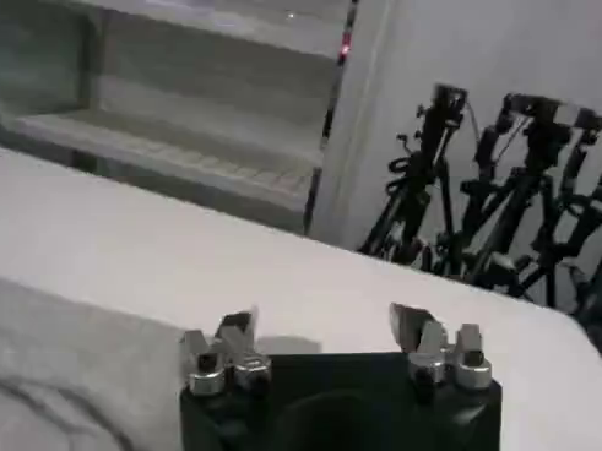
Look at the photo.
Operator: Report the depth difference of point (147, 70) with respect to point (560, 338). (Unit: meters) Return JSON.
Robot: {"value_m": 0.90}
Operator: Report the depth difference of point (174, 39) with respect to point (580, 232). (Unit: meters) Return JSON.
Robot: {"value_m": 0.22}
Operator: Report the depth difference of point (342, 170) with respect to point (118, 364). (Unit: meters) Return JSON.
Robot: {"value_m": 0.99}
